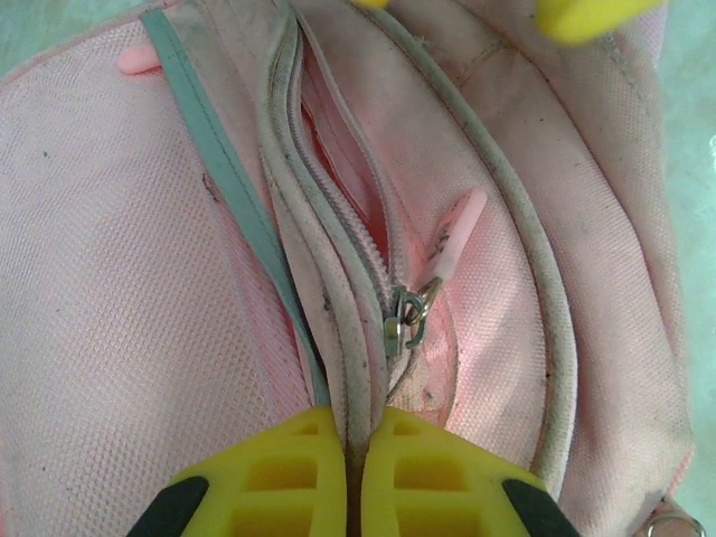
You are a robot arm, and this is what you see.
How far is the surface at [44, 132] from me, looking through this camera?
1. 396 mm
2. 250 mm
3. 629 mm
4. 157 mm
4. 157 mm
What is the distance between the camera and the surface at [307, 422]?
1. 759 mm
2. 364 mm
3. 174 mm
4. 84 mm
4. 84 mm
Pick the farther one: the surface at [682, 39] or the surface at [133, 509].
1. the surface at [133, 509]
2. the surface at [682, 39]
2. the surface at [682, 39]
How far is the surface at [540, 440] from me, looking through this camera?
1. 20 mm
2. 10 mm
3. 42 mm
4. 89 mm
4. 89 mm
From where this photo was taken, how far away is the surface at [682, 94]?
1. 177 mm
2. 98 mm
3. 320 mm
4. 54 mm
1. 177 mm
